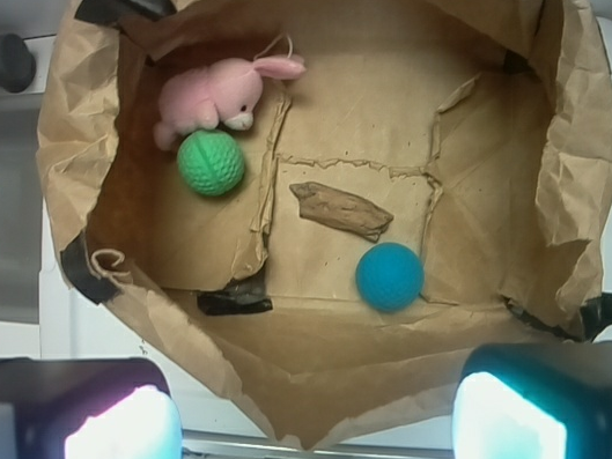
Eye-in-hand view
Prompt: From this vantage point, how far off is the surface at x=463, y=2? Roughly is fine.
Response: 0.19 meters.

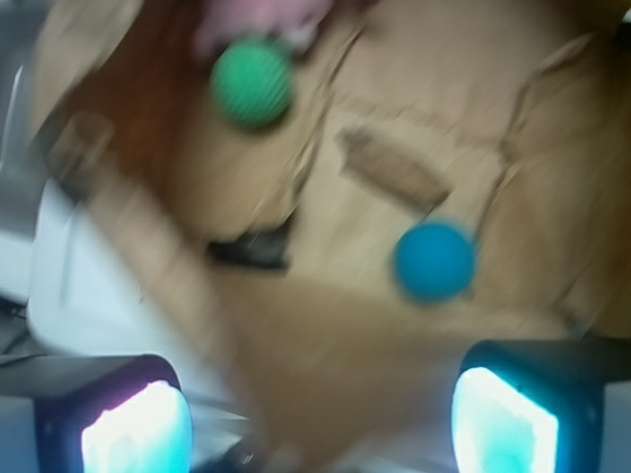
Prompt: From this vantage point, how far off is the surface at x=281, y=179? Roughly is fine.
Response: 0.20 meters.

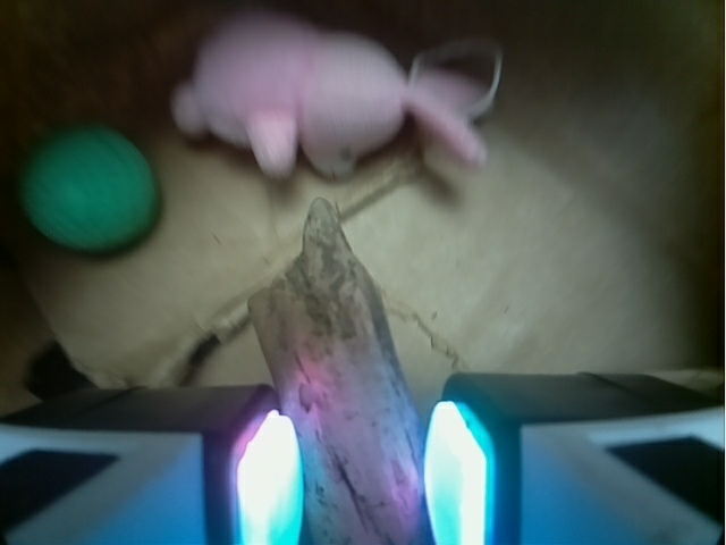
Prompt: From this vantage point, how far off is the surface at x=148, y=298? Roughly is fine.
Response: 0.13 meters.

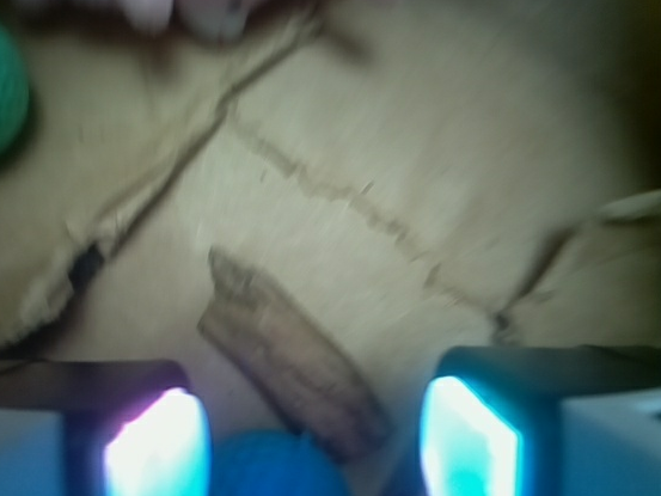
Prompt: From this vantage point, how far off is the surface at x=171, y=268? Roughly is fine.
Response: 0.10 meters.

